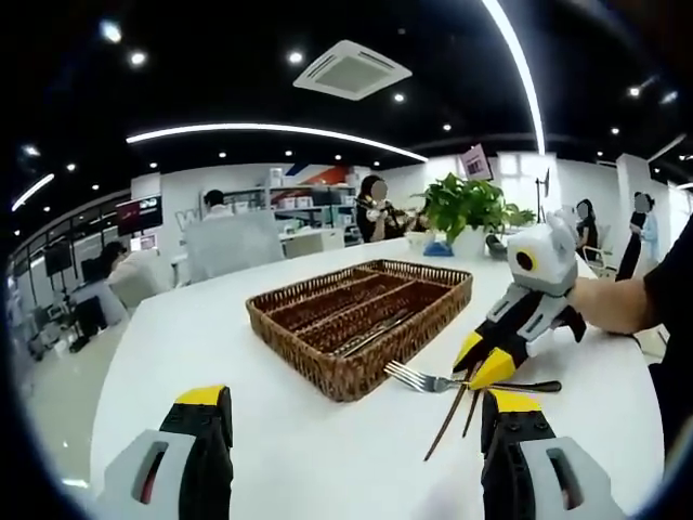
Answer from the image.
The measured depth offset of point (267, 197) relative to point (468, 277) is 342.2 cm.
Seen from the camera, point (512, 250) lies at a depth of 20.0 cm.
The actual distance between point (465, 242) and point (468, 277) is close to 44.7 cm.
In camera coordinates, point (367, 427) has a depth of 16.1 cm.
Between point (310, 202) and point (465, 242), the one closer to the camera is point (465, 242).
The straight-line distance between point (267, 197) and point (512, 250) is 432.4 cm.
